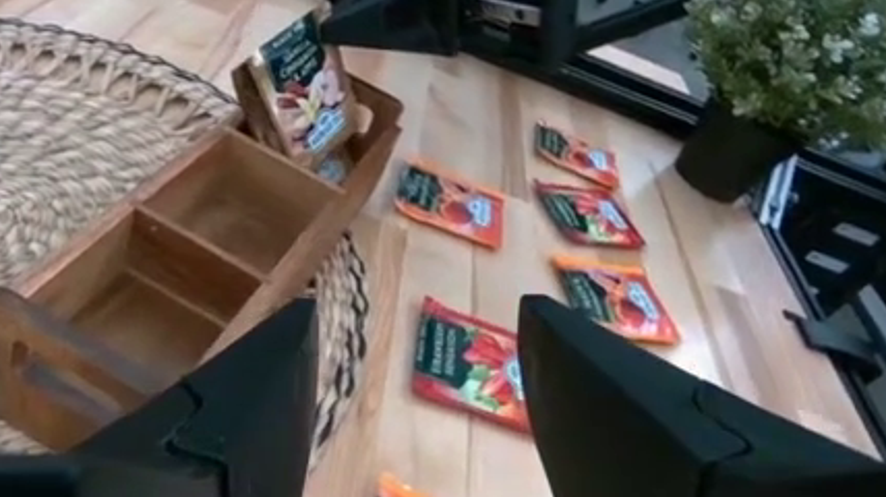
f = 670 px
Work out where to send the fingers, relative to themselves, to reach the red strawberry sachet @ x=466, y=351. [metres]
0.044 meters to the right, 0.133 meters down and 0.211 meters forward

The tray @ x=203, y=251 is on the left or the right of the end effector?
left

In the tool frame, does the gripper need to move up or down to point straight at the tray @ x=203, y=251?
down

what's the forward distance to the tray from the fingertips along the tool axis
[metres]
0.160 meters

